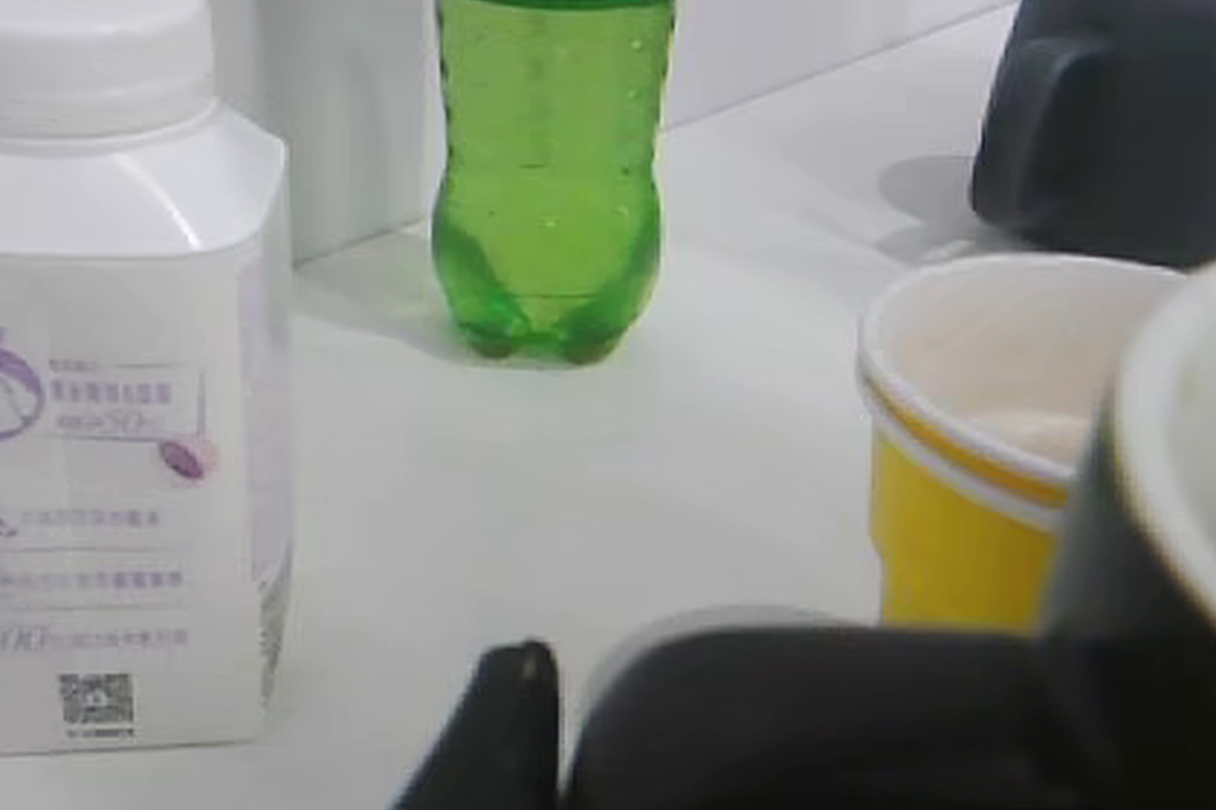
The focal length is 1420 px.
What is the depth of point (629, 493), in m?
0.314
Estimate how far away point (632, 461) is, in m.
0.327
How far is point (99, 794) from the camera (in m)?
0.230
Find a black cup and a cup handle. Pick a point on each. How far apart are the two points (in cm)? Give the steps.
Black cup: at (1153, 94), depth ~ 41.3 cm
Cup handle: at (1011, 195), depth ~ 41.5 cm
Difference in the image plane ~ 4.9 cm
Depth difference = 41.5 - 41.3 = 0.2 cm
Total distance = sqrt(difference in the image plane**2 + depth difference**2) = sqrt(4.9**2 + 0.2**2) = 4.9 cm
